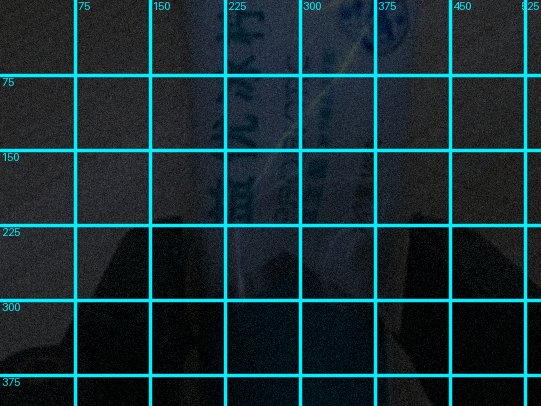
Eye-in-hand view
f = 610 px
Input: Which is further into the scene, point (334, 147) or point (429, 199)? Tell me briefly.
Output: Point (429, 199) is deeper.
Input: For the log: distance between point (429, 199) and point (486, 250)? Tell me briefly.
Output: Approximately 35 mm.
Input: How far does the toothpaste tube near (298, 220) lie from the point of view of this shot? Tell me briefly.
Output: I'd estimate 85 mm.
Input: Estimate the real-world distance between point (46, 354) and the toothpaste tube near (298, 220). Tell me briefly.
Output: Around 38 mm.
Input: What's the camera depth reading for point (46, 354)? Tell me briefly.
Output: I'd say 68 mm.
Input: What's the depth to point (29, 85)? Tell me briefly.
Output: Depth: 113 mm.
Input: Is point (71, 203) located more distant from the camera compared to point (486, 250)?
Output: Yes.
